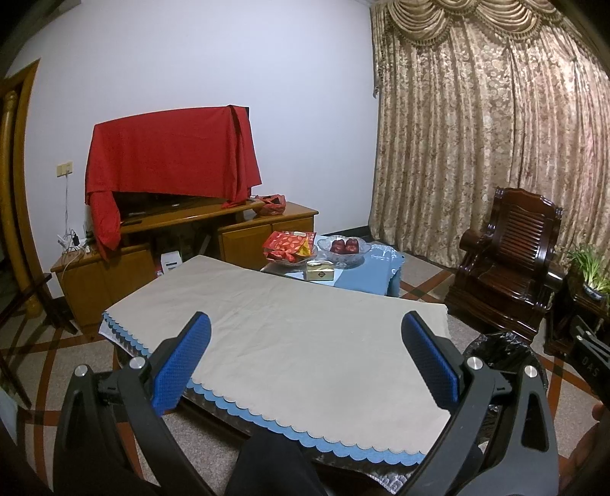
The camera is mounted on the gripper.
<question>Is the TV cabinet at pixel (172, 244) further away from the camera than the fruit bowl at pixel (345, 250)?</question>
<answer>Yes.</answer>
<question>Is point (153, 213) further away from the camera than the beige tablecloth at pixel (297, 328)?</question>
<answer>Yes.</answer>
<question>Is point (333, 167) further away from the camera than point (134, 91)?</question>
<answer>Yes.</answer>
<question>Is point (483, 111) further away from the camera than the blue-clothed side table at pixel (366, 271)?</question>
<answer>Yes.</answer>
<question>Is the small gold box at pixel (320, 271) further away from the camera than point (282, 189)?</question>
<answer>No.</answer>
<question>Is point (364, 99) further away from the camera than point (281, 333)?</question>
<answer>Yes.</answer>
